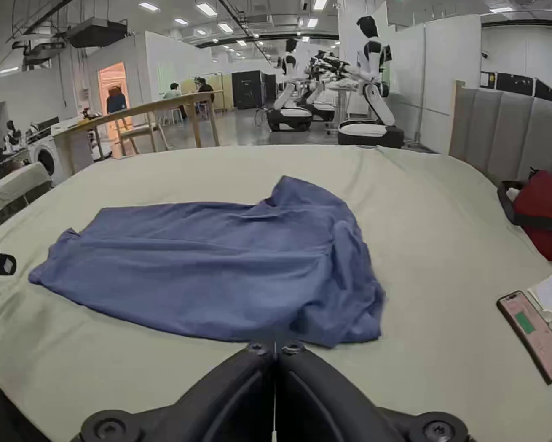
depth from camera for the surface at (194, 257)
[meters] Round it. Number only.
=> 0.37
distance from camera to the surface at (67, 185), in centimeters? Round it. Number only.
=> 86
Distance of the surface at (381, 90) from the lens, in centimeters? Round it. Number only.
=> 210
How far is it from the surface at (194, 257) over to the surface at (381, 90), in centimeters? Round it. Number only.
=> 255
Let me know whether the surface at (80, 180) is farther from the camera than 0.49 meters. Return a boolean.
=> True
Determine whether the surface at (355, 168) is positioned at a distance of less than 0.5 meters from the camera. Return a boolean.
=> False
